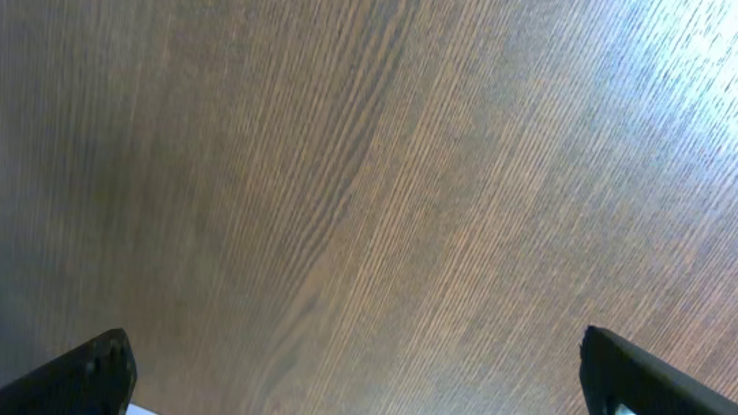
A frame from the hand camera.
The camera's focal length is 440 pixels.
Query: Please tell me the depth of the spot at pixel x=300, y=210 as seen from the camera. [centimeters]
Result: The depth is 28.0 cm.
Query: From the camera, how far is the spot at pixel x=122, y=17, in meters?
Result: It's about 0.254 m away.
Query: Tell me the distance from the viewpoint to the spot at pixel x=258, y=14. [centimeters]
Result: 24.5 cm.
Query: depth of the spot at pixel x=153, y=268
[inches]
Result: Roughly 12.1 in from the viewpoint.
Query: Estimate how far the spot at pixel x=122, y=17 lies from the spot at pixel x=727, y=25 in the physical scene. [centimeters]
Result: Straight line: 32.7 cm.
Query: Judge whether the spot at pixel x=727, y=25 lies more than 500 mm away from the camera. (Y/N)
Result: N.
